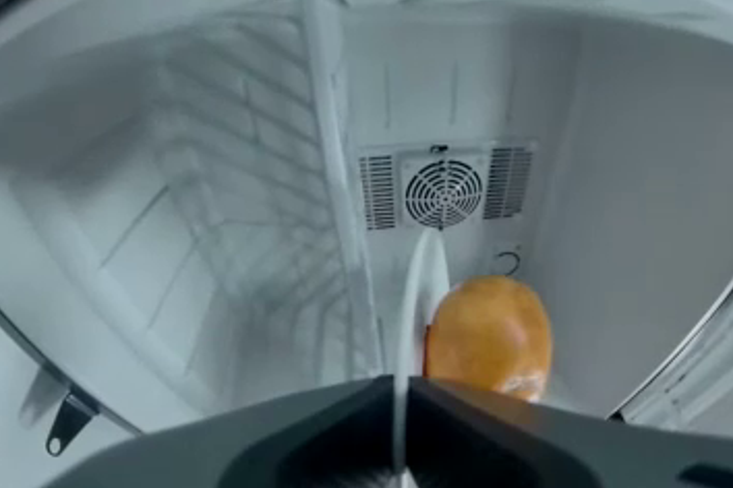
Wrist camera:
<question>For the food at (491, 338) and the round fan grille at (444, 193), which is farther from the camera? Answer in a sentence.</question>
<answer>Given the food at (491, 338) and the round fan grille at (444, 193), the farther one from the lens is the round fan grille.</answer>
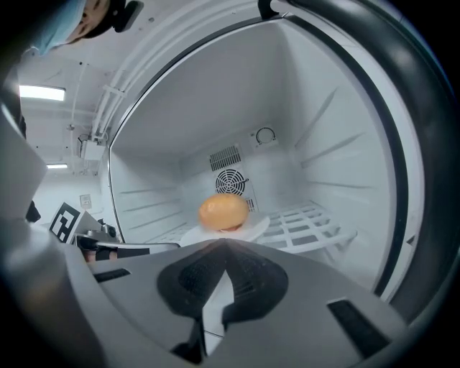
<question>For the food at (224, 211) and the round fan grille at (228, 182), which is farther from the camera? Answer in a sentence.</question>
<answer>Given the food at (224, 211) and the round fan grille at (228, 182), the farther one from the lens is the round fan grille.</answer>
